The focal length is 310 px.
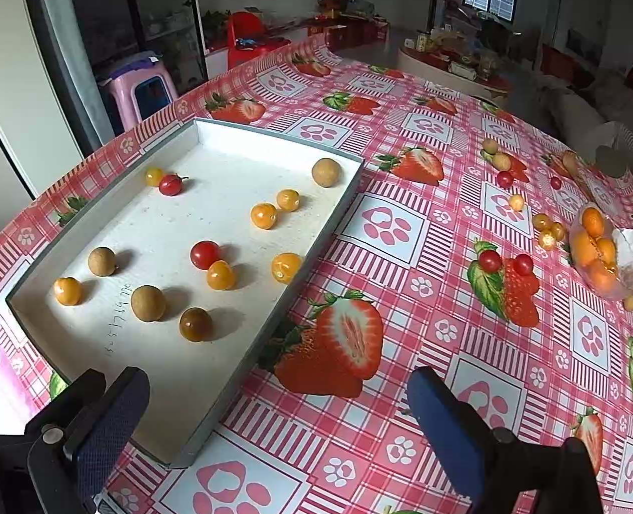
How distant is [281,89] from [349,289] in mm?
394

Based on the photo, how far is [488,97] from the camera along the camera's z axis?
137.1 centimetres

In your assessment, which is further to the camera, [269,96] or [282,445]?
[269,96]

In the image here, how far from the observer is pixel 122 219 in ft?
0.851

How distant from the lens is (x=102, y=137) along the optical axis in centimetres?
101.2

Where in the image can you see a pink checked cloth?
(410, 241)

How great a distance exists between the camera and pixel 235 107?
40.2 centimetres

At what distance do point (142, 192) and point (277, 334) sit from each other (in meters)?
0.216

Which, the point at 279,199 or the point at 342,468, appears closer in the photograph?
the point at 342,468

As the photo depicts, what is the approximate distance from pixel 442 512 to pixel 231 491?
0.443 feet

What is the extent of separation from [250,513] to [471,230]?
0.998 feet

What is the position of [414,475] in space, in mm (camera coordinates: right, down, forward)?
(67, 133, 149)

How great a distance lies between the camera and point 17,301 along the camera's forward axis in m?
0.167

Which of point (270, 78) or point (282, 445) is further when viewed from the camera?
point (270, 78)

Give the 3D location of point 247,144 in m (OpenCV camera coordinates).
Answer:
(-0.073, -0.127, 0.319)

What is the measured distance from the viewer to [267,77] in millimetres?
458

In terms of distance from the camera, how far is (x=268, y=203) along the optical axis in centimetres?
25.4

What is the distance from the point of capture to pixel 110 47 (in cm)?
106.6

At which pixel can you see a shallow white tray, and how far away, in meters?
(315, 246), 0.215 meters
